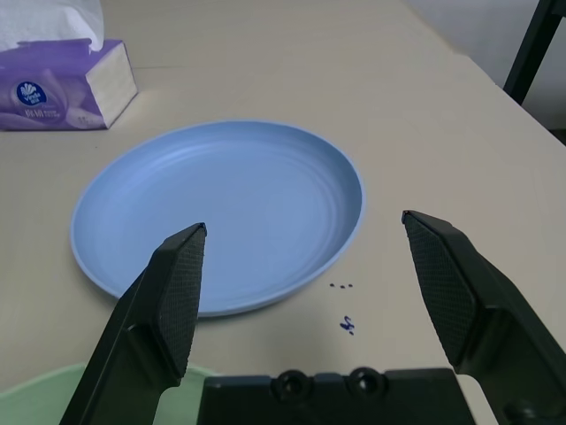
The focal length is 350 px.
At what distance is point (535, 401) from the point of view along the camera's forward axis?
0.226 feet

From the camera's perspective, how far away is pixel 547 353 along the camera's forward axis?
67 mm

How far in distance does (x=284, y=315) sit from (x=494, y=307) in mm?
135

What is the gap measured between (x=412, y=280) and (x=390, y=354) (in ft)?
0.174

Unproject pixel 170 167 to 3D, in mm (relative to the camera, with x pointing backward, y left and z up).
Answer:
(-294, 92, 38)

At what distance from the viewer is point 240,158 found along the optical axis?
301 millimetres

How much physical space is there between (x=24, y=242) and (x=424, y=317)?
0.272m

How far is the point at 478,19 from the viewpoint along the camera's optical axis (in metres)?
1.096

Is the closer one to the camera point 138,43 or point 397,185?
point 397,185

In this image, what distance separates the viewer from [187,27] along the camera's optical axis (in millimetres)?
654

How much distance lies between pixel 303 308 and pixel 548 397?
0.466ft

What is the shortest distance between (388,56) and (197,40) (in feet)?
1.050

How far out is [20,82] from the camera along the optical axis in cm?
32.8

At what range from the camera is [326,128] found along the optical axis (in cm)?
35.4

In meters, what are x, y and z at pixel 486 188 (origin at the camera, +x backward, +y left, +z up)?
(-0.275, -0.166, 0.019)

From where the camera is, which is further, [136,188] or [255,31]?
[255,31]

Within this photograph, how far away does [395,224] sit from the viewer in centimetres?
25.0

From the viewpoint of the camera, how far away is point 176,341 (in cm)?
9.1

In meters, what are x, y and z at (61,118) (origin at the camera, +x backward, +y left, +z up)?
(-0.351, 0.221, 0.096)

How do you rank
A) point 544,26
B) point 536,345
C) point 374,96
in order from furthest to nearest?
1. point 544,26
2. point 374,96
3. point 536,345

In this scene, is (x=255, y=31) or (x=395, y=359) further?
(x=255, y=31)

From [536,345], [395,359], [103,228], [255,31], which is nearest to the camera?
[536,345]

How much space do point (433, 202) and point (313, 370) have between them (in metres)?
0.161
